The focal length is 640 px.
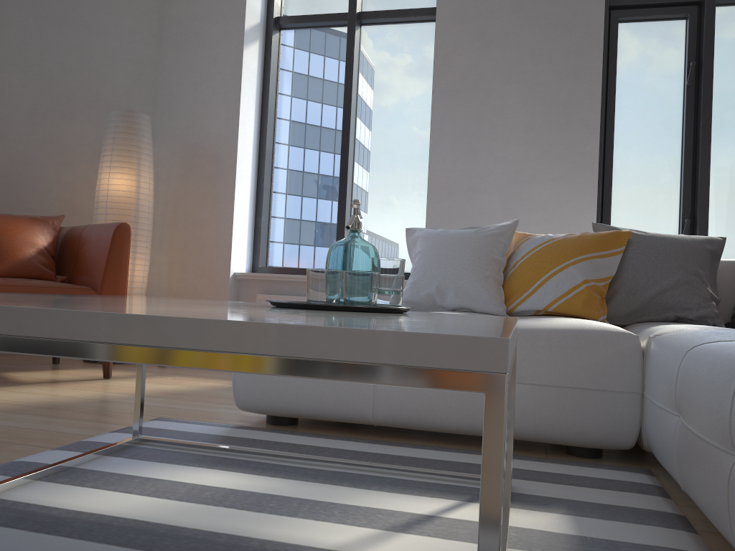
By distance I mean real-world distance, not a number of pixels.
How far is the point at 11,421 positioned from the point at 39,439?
1.00ft

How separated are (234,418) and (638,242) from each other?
5.82ft

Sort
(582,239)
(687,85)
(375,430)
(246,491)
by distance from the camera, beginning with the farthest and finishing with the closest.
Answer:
1. (687,85)
2. (582,239)
3. (375,430)
4. (246,491)

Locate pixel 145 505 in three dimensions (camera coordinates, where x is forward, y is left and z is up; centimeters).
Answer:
(134, 47, -49)

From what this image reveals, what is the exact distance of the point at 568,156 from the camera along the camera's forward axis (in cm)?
377

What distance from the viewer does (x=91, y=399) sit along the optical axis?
8.53 ft

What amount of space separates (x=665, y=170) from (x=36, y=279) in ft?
12.3

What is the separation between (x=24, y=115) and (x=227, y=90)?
1284 millimetres

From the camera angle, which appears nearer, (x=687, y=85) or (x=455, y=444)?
(x=455, y=444)

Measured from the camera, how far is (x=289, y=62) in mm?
4724

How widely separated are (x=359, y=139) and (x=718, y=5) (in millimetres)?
2452

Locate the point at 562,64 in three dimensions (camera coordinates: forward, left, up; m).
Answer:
(3.80, -1.16, 1.26)

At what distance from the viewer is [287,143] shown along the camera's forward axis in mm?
4695

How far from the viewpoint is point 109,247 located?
3.16 m

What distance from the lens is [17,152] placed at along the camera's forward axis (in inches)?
158

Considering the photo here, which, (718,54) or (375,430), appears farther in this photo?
(718,54)

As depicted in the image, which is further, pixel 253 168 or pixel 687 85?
pixel 253 168

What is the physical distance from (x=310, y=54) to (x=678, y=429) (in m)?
3.94

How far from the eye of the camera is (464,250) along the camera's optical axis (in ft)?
8.94

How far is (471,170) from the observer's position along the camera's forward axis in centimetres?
390

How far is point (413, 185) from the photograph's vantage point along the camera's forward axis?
14.6 ft

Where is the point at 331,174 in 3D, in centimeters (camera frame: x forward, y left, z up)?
(460, 26, 73)

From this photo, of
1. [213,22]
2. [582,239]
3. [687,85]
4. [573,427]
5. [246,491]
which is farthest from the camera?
[213,22]
